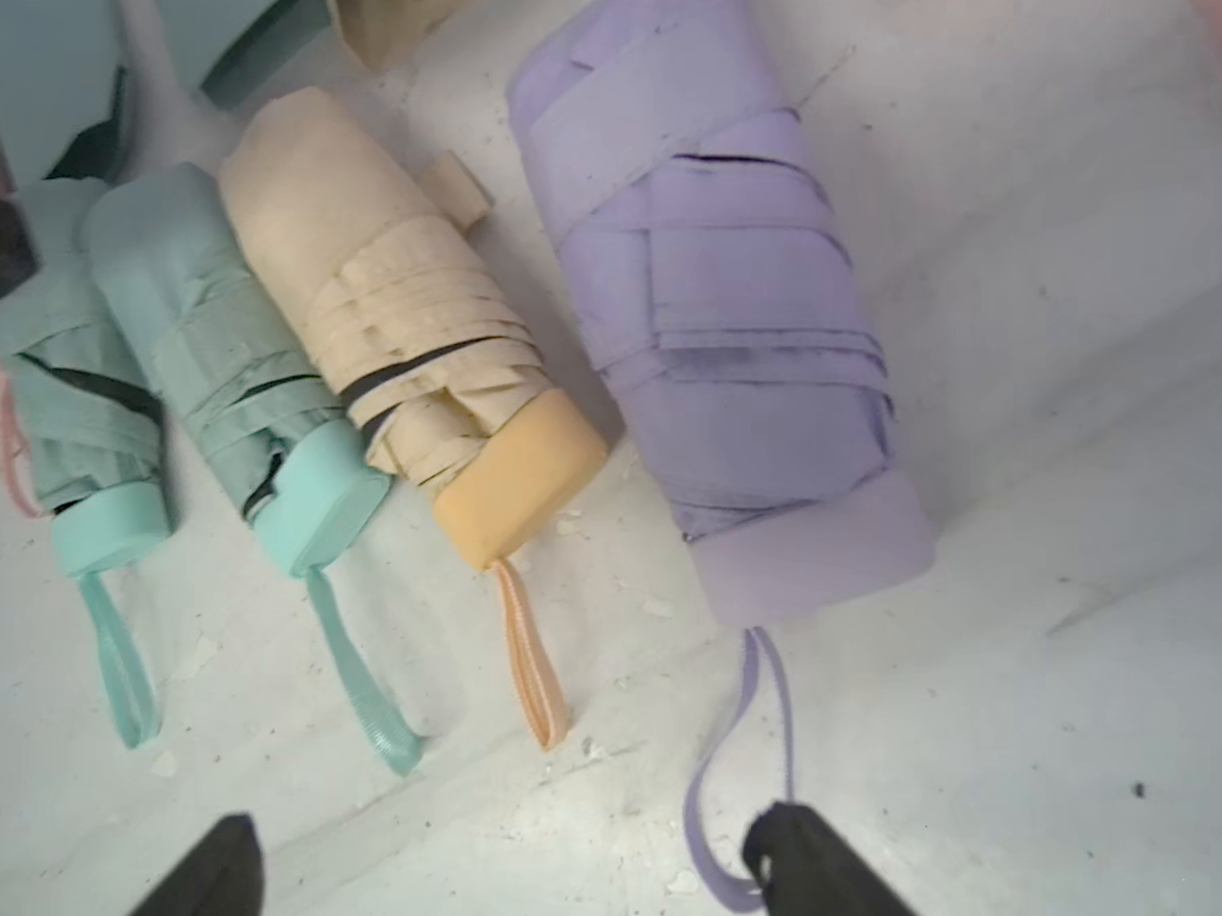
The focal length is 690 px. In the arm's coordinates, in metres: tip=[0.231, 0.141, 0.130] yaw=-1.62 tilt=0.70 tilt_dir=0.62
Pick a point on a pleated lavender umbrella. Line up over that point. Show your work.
Pleated lavender umbrella: at (737, 355)
Where the gripper would land: (703, 676)
Offset right in the picture ≈ 0.016 m
Offset up in the picture ≈ 0.080 m
Picture right, in the arm's axes = (cos(yaw), sin(yaw)) = (cos(-1.62), sin(-1.62)) = (-0.049, -0.999)
Picture up, in the arm's axes = (-sin(yaw), cos(yaw)) = (0.999, -0.049)
Move = offset right × picture right + offset up × picture up = 0.016 × (-0.049, -0.999) + 0.080 × (0.999, -0.049) = (0.079, -0.020) m
Target = tip + move = (0.231, 0.141) + (0.079, -0.020) = (0.310, 0.121) m
Length of the move = √(0.079² + (-0.020)²) = 0.081 m
Lined up to begin with (within 0.02 m)? 0.081 ≥ 0.02, so no
